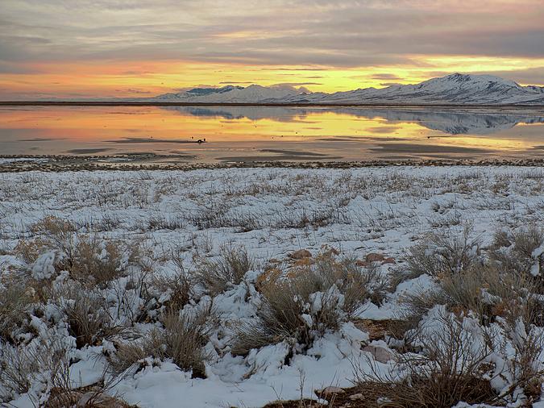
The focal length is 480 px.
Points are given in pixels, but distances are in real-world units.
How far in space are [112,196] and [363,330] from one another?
10.1m

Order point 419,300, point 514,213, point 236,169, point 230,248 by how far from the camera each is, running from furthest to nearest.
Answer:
point 236,169
point 514,213
point 230,248
point 419,300

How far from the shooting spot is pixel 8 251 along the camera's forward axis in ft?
25.4

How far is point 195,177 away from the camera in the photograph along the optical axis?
53.3 ft

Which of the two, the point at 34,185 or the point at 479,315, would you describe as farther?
the point at 34,185

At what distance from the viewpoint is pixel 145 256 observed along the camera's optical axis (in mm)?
6633

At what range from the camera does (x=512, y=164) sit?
63.5 feet

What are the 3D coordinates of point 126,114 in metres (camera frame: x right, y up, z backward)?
(-21.97, 13.45, -73.35)

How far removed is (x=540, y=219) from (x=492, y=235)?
209 centimetres

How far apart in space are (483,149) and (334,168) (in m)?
11.9

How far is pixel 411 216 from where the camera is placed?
32.1 ft

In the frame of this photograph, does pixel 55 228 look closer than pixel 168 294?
No

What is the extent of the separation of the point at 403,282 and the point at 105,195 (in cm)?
981

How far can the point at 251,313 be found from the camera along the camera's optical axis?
4.61 metres

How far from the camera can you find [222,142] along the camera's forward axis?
1229 inches

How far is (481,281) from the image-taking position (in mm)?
4431

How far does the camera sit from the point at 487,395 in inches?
118

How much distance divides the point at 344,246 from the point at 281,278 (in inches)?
94.3

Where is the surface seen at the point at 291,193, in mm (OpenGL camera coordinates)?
(515, 265, -12537)

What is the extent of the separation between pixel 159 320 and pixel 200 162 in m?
18.2

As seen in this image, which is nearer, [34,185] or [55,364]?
[55,364]

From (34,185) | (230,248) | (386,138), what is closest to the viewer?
(230,248)

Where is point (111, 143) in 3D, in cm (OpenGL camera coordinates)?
(-1022, 389, -3109)
